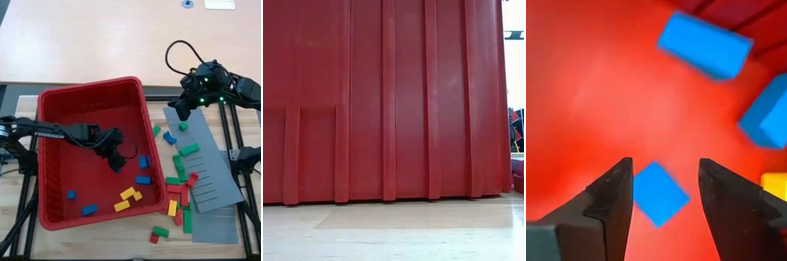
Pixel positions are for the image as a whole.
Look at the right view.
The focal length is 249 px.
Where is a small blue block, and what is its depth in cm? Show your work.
Pixel: (658, 194)
Edge pixels: (638, 173), (675, 214)
Apparent size = √((675 − 638)² + (214 − 173)²) = 55 px
Real size ≈ 3.9 cm
Distance = focal length × real size ÷ apparent size = 249 × 3.9 ÷ 55 = 17.7 cm
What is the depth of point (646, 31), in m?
0.196
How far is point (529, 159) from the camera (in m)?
0.170
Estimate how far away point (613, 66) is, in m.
0.189
